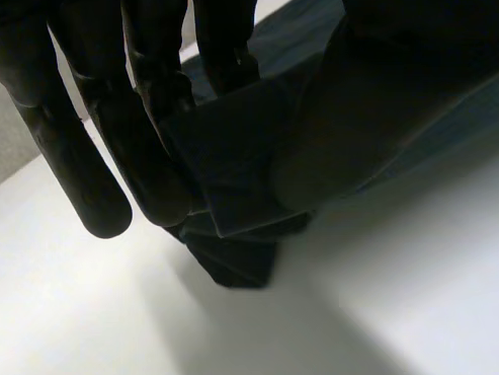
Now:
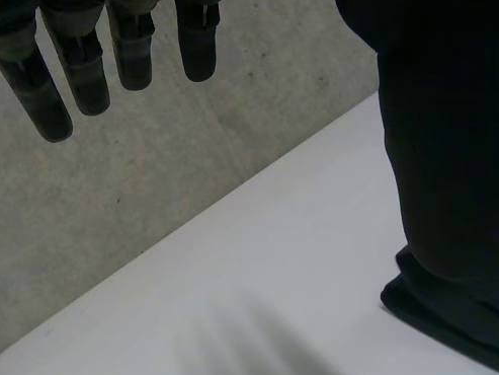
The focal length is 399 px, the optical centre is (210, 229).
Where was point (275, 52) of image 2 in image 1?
out of view
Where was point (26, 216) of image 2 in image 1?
out of view
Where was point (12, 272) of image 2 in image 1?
out of view
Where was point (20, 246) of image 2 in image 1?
out of view
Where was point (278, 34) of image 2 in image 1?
out of view
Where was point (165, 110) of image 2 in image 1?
out of view
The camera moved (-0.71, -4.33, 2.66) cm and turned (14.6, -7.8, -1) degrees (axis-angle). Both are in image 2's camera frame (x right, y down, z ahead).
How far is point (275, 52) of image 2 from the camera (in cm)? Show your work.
In image 1: out of view, so can't triangulate
Depth ≈ 68.1 cm
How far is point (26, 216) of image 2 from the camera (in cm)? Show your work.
In image 1: out of view, so can't triangulate
Depth ≈ 63.7 cm
